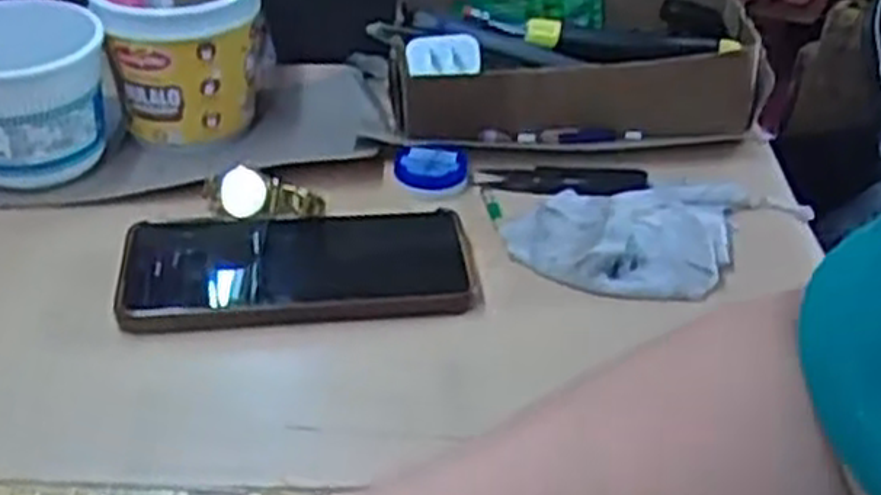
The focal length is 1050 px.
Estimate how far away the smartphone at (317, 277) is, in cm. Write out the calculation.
Opposite edges: (117, 282), (471, 259)
True span parallel to the image plane: about 17.9 cm
Span in the image = sqrt((471 - 117)^2 + (282 - 259)^2) = 355 px
Depth = focal length * true span / span in the image = 1050 * 17.9 / 355 = 52.9 cm
